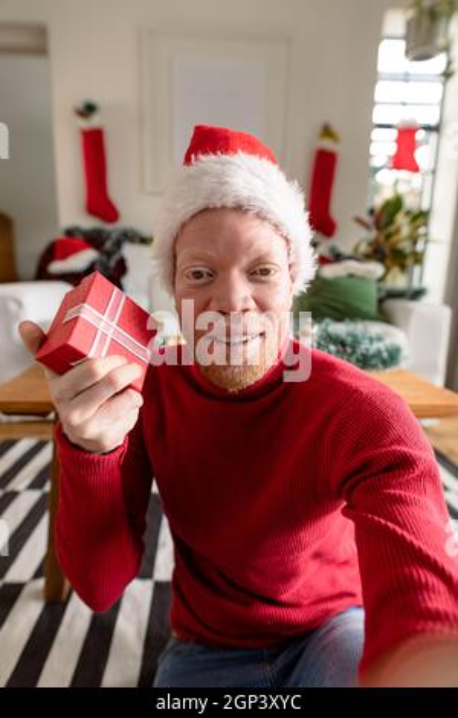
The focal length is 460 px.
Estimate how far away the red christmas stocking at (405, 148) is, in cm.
269.2
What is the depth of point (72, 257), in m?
2.318
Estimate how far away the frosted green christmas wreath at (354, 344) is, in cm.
149.4
